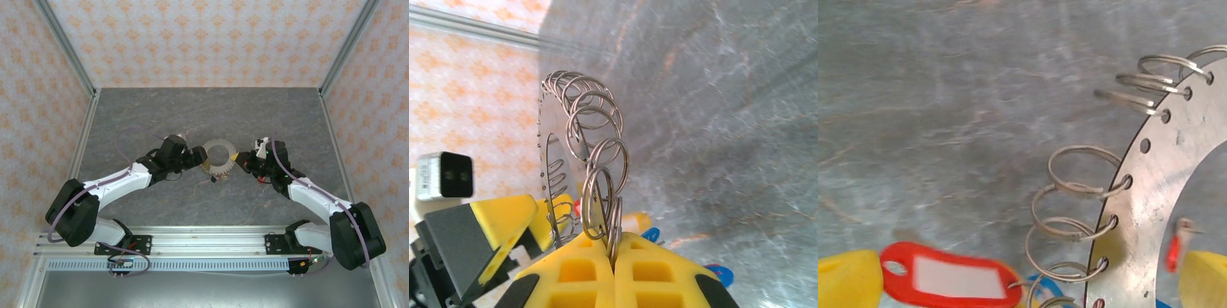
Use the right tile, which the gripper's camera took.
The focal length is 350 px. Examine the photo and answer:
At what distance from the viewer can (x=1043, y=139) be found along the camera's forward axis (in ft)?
0.772

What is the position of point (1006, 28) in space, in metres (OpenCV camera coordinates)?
(-0.010, -0.079, 0.217)

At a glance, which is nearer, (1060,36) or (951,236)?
(951,236)

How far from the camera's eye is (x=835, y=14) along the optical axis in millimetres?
158

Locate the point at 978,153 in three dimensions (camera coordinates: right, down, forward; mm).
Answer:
(-26, 0, 205)

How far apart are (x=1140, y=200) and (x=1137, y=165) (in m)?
0.011

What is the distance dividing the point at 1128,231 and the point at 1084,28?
0.195m

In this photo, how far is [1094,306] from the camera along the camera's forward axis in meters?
0.102

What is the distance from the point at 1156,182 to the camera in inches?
4.12

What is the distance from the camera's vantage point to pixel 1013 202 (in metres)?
0.220

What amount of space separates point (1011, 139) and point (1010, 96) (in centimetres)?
2.7

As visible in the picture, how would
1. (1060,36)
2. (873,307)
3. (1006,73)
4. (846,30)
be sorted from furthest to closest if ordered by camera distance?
1. (1060,36)
2. (1006,73)
3. (846,30)
4. (873,307)

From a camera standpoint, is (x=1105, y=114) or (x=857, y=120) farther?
(x=1105, y=114)

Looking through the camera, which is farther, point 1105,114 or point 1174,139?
point 1105,114

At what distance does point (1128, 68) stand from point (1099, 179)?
0.100m

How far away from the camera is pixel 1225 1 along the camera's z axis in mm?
410

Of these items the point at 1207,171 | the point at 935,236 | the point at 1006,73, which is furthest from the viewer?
the point at 1207,171

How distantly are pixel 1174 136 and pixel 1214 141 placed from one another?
20 millimetres

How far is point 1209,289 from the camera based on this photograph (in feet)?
0.267

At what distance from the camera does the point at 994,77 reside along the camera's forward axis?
0.694ft

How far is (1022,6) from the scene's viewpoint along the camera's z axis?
0.224 metres

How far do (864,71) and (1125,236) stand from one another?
13.9 cm

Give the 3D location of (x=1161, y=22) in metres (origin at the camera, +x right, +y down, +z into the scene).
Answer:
(0.131, -0.123, 0.323)
